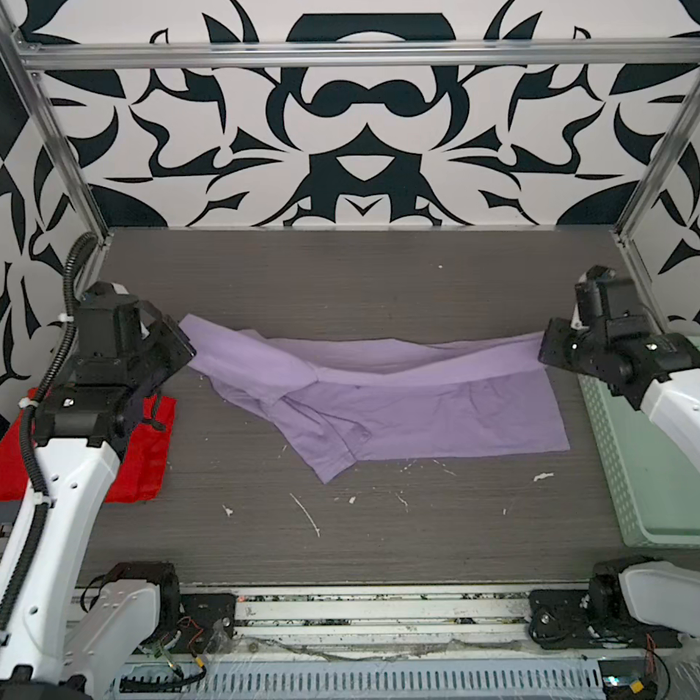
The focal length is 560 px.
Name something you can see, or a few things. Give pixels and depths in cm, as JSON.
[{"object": "aluminium frame crossbar", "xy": [376, 53], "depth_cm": 91.4}]
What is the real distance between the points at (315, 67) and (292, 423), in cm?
62.2
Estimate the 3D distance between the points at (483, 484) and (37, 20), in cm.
105.6
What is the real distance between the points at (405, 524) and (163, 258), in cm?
77.7
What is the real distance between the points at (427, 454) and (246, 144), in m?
0.68
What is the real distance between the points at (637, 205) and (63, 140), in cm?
119.6
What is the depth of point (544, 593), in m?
0.78
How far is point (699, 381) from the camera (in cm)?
53.7
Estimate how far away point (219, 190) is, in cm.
120.2
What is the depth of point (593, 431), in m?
0.92
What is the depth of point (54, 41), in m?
0.96
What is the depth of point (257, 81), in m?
1.01
